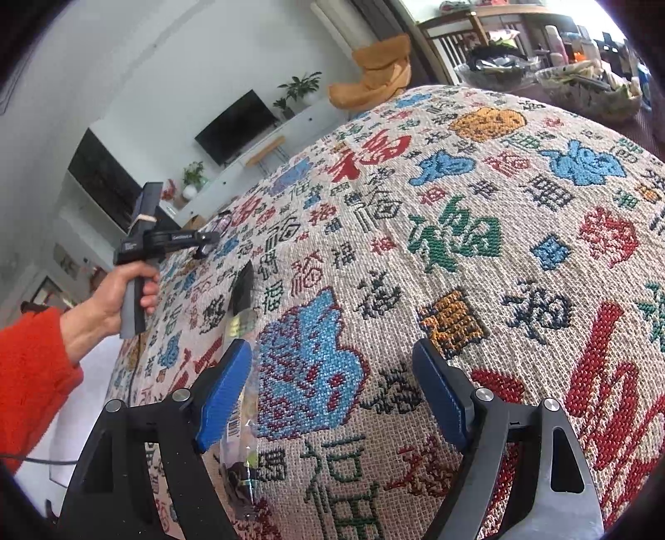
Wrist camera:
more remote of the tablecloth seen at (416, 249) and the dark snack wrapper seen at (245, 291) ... the dark snack wrapper
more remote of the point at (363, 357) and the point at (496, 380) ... the point at (363, 357)
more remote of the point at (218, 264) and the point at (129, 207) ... the point at (129, 207)
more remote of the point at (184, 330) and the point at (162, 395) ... the point at (184, 330)
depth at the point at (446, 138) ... 21.1 cm
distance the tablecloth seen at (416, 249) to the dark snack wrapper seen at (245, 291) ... 14.6 cm
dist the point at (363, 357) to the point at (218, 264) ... 26.9 cm
